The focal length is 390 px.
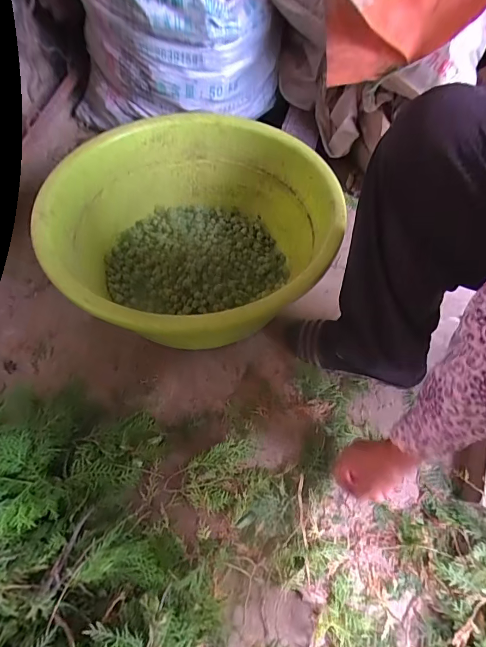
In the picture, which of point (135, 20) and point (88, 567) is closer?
point (88, 567)

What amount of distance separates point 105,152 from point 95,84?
307 mm

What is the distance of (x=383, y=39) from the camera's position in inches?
23.12

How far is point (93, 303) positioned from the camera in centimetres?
47.4

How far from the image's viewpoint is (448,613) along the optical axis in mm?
475

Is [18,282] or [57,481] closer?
[57,481]

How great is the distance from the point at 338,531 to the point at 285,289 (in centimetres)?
33.9

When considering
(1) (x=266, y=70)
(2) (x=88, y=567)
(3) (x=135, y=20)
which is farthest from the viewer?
(1) (x=266, y=70)

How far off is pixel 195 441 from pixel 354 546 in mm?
260

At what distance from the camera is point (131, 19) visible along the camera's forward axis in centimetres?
64.6

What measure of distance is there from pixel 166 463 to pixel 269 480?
152mm

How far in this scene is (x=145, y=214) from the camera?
0.764 m

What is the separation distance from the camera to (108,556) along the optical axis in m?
0.460

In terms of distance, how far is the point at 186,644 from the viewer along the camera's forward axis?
435 millimetres

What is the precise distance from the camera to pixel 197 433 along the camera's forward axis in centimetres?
58.7

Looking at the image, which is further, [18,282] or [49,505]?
[18,282]

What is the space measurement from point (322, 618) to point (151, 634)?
0.206m

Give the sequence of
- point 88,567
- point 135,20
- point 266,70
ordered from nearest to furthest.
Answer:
point 88,567, point 135,20, point 266,70

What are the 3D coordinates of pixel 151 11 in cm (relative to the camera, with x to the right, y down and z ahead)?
(-14.7, -50.0, 61.7)

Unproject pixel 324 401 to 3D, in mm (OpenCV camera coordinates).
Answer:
(130, 125, 617)

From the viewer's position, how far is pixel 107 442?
1.863 feet

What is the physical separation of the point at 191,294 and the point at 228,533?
0.368 meters

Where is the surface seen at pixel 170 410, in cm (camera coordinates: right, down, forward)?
(-11.4, 13.8, 60.7)
